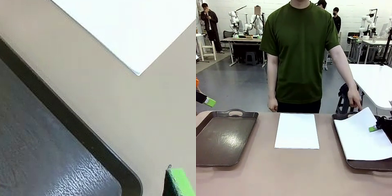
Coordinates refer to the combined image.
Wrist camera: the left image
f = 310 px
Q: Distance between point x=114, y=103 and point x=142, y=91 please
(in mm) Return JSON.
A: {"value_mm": 51}
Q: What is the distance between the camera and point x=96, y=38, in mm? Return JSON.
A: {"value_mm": 500}
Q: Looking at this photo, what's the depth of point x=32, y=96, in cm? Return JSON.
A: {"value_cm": 44.3}
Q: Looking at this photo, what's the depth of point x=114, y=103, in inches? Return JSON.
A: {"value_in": 18.3}
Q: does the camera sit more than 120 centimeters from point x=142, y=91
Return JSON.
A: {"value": false}
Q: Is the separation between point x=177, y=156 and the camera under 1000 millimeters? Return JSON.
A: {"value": true}
